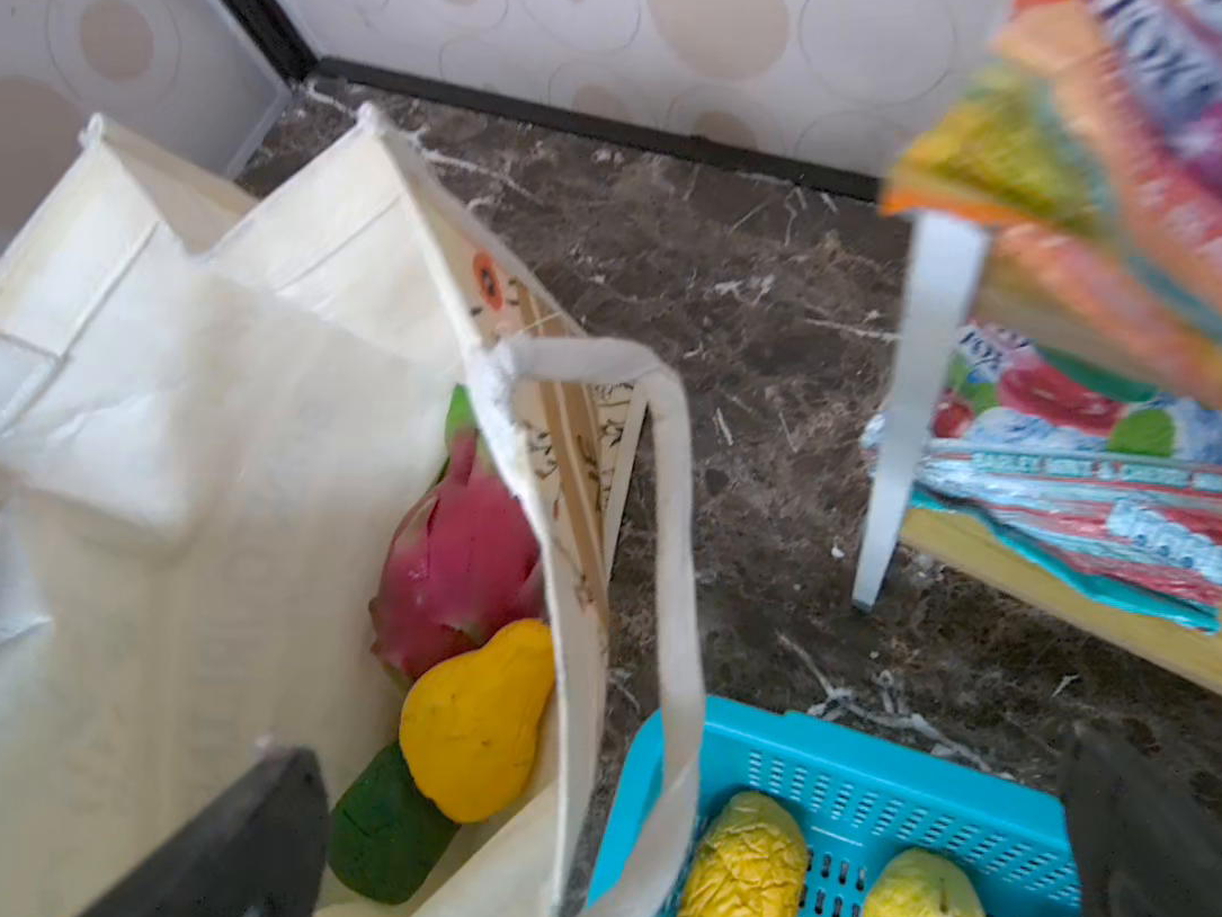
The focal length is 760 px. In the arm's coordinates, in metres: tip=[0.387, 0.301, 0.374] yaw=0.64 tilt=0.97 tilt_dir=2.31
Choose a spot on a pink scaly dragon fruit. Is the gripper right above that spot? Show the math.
Pink scaly dragon fruit: pixel (458, 560)
Spot straight below the gripper: (779, 784)
Error right in the picture ≈ -0.159 m
Error up in the picture ≈ 0.097 m
Picture right, in the arm's axes = (cos(yaw), sin(yaw)) = (cos(0.64), sin(0.64)) = (0.802, 0.597)
Picture up, in the arm's axes = (-sin(yaw), cos(yaw)) = (-0.597, 0.802)
Move = error right × picture right + error up × picture up = -0.159 × (0.802, 0.597) + 0.097 × (-0.597, 0.802) = (-0.185, -0.017) m
Target = tip + move = (0.387, 0.301) + (-0.185, -0.017) = (0.202, 0.284) m
Length of the move = √((-0.185)² + (-0.017)²) = 0.186 m
Lined up (within 0.02 m)? 0.186 ≥ 0.02, so no
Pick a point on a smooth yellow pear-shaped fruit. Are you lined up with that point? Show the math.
Smooth yellow pear-shaped fruit: pixel (474, 722)
Spot straight below the gripper: (779, 784)
Error right in the picture ≈ -0.138 m
Error up in the picture ≈ 0.024 m
Picture right, in the arm's axes = (cos(yaw), sin(yaw)) = (cos(0.64), sin(0.64)) = (0.802, 0.597)
Picture up, in the arm's axes = (-sin(yaw), cos(yaw)) = (-0.597, 0.802)
Move = error right × picture right + error up × picture up = -0.138 × (0.802, 0.597) + 0.024 × (-0.597, 0.802) = (-0.125, -0.063) m
Target = tip + move = (0.387, 0.301) + (-0.125, -0.063) = (0.262, 0.238) m
Length of the move = √((-0.125)² + (-0.063)²) = 0.140 m
Lined up (within 0.02 m)? 0.140 ≥ 0.02, so no
